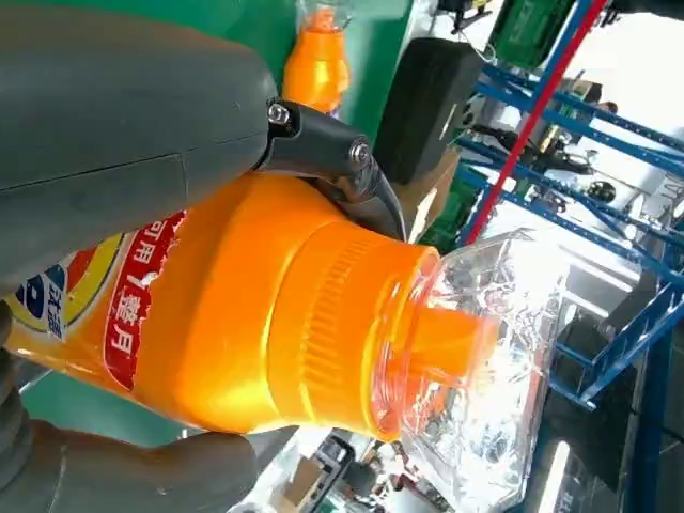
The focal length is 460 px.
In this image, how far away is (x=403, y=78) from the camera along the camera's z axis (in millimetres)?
738

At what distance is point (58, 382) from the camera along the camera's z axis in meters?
0.46

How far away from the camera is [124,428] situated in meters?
0.59

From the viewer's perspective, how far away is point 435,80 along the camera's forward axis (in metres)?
0.73

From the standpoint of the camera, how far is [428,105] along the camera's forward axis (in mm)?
738

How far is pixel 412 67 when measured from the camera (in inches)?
28.73

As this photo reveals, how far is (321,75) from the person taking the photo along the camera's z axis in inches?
19.06
